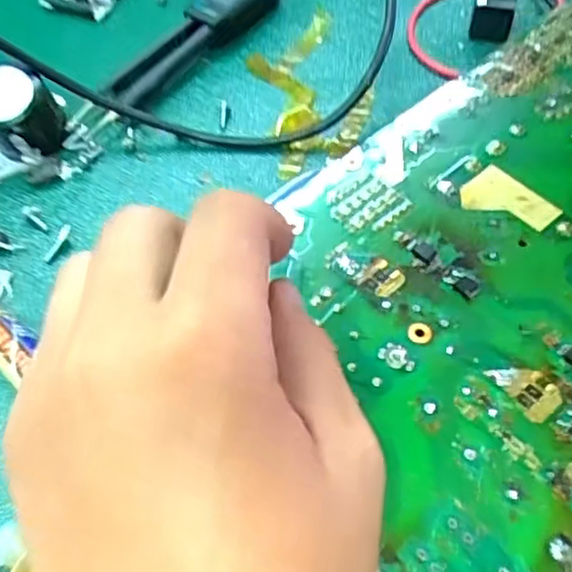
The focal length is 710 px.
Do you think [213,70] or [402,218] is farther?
[213,70]

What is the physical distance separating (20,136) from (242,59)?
0.123m

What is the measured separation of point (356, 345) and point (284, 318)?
5.1 centimetres

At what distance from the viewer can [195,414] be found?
0.436 ft

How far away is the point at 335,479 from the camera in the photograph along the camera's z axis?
0.152 metres

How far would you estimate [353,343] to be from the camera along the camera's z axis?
23.3 cm

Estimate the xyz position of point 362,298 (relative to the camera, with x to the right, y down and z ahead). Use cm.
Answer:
(2.6, 0.4, 24.1)

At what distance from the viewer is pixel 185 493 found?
0.432 ft

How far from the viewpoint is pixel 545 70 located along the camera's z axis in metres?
0.306

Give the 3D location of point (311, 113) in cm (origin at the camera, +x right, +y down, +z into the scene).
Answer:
(1.2, -8.3, 33.9)

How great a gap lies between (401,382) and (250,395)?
0.328ft

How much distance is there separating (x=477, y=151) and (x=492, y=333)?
0.084 meters

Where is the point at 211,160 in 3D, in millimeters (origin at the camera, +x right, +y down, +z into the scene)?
(-35, -59, 328)

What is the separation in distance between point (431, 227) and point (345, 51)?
148mm

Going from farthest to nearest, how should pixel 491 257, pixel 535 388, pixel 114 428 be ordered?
1. pixel 491 257
2. pixel 535 388
3. pixel 114 428

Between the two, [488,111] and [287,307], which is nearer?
[287,307]

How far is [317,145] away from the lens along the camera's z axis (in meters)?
0.330

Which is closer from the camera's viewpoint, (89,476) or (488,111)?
(89,476)

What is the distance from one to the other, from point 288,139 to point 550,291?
0.464 feet

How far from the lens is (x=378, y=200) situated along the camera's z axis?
10.49 inches

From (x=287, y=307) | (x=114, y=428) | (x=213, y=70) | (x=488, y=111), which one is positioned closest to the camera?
(x=114, y=428)

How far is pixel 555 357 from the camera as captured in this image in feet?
0.749

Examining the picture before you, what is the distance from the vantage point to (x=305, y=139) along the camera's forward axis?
1.077 feet
